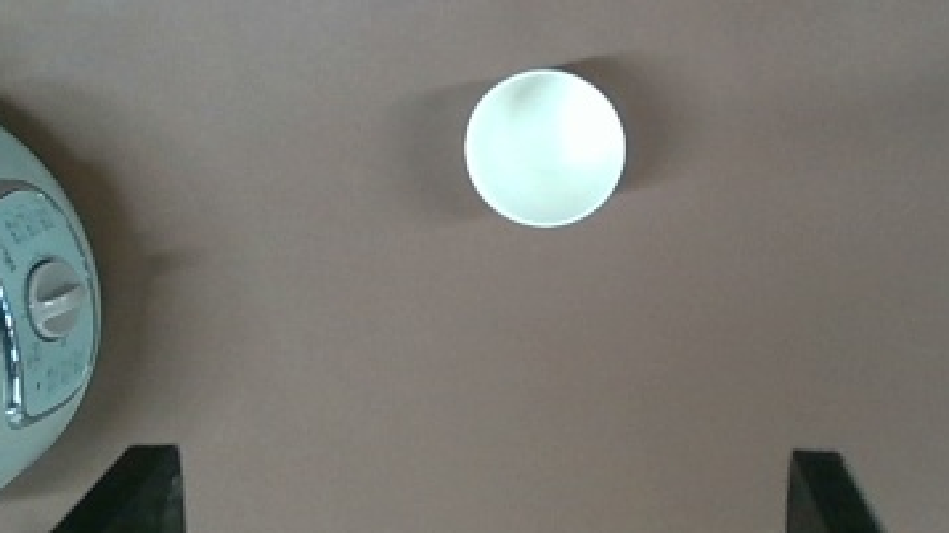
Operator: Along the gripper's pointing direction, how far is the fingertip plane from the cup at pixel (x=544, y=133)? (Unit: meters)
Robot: 0.359 m
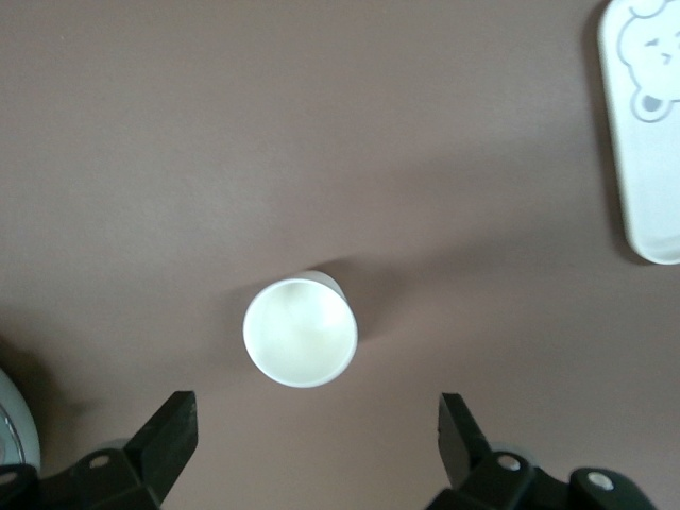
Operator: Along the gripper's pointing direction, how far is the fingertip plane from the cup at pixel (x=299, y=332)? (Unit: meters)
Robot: 0.198 m
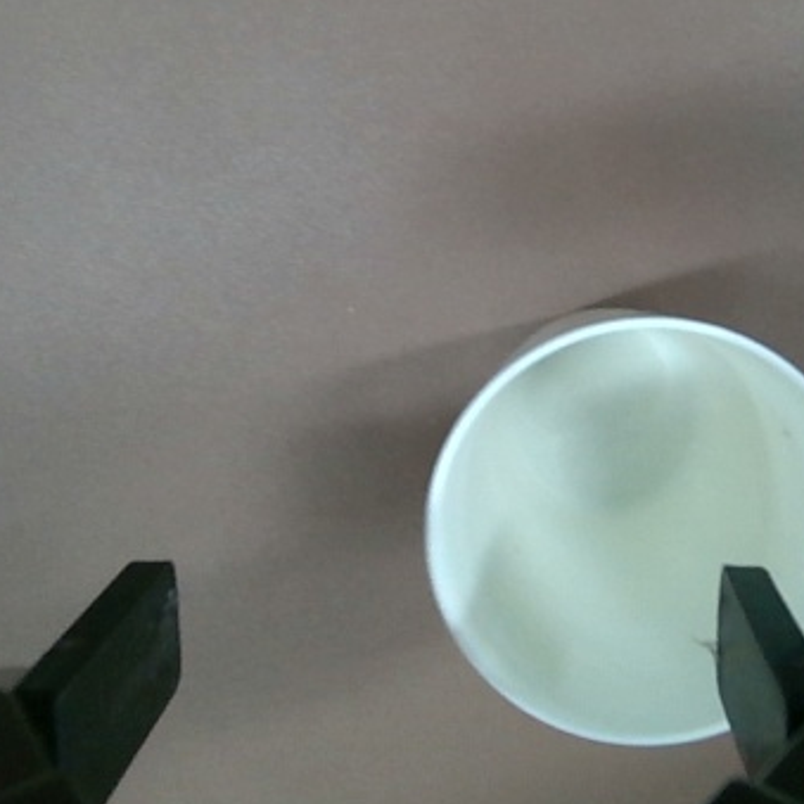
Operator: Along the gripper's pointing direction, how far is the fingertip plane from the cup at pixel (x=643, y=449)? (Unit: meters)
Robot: 0.076 m
